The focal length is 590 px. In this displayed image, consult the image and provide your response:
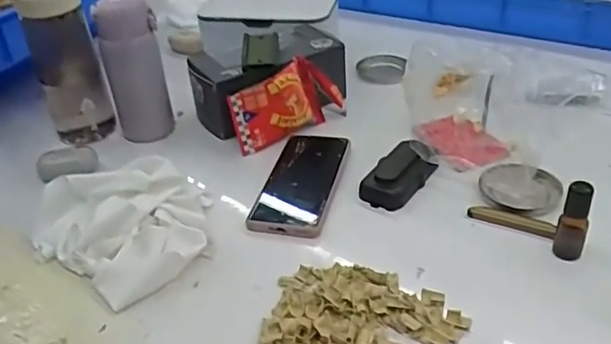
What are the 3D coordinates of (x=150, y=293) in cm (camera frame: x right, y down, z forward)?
(-13.5, 10.6, 51.4)

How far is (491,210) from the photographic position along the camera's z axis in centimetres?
58.5

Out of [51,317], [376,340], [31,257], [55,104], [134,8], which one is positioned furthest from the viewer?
[55,104]

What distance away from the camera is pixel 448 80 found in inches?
31.69

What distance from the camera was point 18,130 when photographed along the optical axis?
2.587 ft

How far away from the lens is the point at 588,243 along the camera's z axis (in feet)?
1.738

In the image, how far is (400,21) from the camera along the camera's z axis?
943 mm

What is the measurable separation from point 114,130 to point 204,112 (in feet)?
0.411

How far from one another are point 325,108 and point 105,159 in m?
0.281

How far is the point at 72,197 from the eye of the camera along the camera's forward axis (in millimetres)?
610

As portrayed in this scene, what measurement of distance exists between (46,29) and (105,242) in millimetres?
287

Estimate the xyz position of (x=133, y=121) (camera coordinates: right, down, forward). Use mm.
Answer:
(-212, -63, 726)

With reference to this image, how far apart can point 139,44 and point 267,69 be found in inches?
5.83

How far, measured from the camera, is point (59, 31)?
2.244 ft

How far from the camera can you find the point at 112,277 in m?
0.525

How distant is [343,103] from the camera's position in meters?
0.758

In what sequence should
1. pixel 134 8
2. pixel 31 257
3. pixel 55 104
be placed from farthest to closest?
pixel 55 104
pixel 134 8
pixel 31 257

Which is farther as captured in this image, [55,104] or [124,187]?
[55,104]

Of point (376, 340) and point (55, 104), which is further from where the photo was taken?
point (55, 104)

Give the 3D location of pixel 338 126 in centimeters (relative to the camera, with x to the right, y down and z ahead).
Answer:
(4.1, -5.7, 73.2)

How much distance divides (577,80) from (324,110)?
309 mm

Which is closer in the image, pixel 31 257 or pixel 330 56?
pixel 31 257

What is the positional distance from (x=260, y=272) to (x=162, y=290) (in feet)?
0.288
